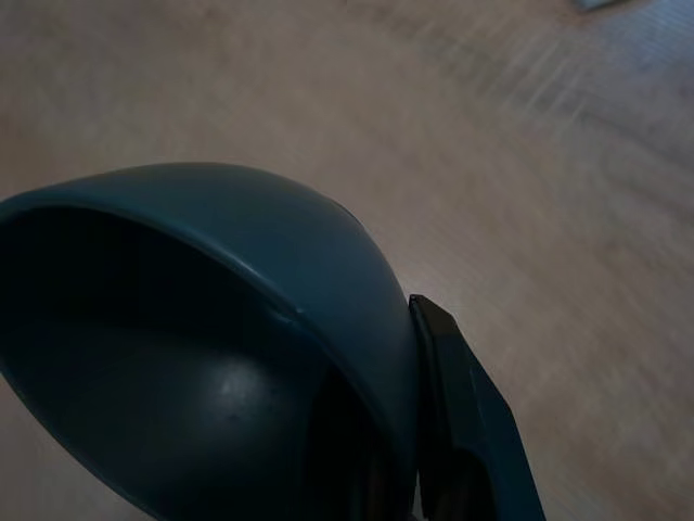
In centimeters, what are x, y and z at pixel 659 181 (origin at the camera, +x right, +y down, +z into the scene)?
(12.0, -2.9, 16.7)

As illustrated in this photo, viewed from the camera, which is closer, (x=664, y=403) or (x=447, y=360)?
(x=447, y=360)

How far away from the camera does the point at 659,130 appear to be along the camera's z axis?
0.569 feet

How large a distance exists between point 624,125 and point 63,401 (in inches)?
8.22

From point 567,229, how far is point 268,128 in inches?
5.02

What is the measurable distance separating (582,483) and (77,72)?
0.266 metres

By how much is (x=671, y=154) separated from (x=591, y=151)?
0.030 meters

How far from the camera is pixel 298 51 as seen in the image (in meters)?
0.198

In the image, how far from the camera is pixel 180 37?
0.205m

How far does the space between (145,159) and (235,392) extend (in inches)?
4.58

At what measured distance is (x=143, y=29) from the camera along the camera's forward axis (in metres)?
0.208

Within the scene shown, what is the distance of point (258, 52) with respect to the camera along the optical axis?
0.199m

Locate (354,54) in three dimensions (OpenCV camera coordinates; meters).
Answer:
(0.002, -0.091, 0.195)

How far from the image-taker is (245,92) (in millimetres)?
193

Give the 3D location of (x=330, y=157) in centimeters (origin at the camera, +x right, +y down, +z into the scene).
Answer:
(-0.8, -4.1, 18.0)

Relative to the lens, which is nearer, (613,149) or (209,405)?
(209,405)

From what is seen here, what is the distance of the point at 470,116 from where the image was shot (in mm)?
182

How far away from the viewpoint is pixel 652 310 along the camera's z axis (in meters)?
0.153

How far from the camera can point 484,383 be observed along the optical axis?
0.210 feet

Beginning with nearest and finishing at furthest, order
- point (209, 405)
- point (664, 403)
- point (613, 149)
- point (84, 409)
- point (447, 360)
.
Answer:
point (447, 360) → point (84, 409) → point (209, 405) → point (664, 403) → point (613, 149)

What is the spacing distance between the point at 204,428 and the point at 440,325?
7.3 cm

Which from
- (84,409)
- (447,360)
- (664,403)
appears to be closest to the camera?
(447,360)
